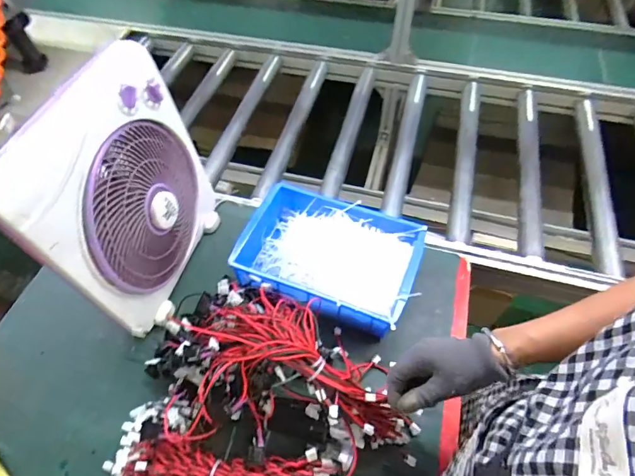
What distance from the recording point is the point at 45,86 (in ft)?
4.236

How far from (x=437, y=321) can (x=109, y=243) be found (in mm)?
532

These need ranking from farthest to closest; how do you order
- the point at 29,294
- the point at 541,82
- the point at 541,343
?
the point at 541,82 > the point at 29,294 > the point at 541,343

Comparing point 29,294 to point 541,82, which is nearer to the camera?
point 29,294

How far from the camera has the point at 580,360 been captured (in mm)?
333

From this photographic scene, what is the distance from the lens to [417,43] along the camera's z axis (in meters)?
1.398

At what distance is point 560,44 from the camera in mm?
1373

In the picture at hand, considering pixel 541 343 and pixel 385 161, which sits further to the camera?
pixel 385 161

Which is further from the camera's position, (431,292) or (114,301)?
(431,292)

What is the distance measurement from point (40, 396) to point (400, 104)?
1.230 metres

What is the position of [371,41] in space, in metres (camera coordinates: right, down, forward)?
(0.186, -0.687, 1.443)

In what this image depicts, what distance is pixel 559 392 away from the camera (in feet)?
1.092

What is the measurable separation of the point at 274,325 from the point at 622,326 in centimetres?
37.3

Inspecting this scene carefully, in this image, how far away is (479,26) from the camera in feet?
4.551

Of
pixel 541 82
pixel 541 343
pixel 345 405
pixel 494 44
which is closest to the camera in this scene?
pixel 541 343

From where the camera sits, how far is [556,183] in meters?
1.910

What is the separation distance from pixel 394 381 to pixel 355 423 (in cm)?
9.5

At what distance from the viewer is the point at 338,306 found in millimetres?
627

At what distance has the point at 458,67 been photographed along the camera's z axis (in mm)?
1231

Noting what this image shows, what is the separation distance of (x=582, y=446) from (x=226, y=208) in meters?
0.699

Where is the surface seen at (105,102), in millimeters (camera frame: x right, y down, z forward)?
(-280, -178, 529)

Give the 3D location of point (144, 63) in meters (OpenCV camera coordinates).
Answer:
(-0.249, -0.250, 0.582)

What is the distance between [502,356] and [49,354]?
2.309 ft
